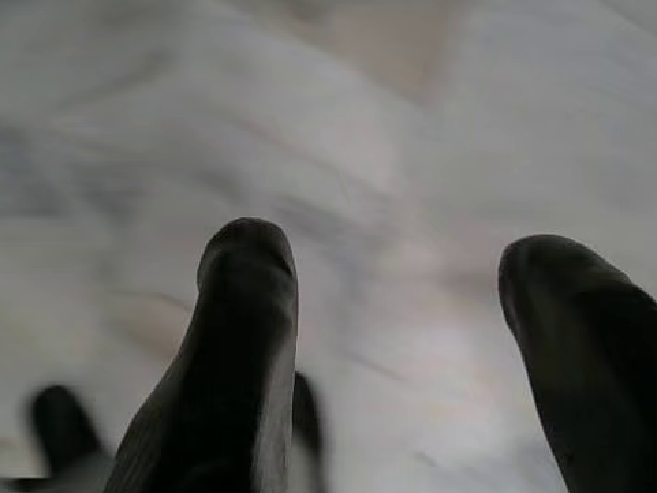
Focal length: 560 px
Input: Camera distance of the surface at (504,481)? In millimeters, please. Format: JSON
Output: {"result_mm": 590}
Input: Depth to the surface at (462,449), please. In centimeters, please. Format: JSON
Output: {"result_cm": 59.4}
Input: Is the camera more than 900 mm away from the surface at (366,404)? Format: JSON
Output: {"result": false}
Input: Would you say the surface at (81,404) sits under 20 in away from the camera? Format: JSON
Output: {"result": false}
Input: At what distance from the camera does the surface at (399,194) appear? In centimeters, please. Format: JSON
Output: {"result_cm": 61.9}
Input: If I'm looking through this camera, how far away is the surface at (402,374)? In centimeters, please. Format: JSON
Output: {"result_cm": 60.2}
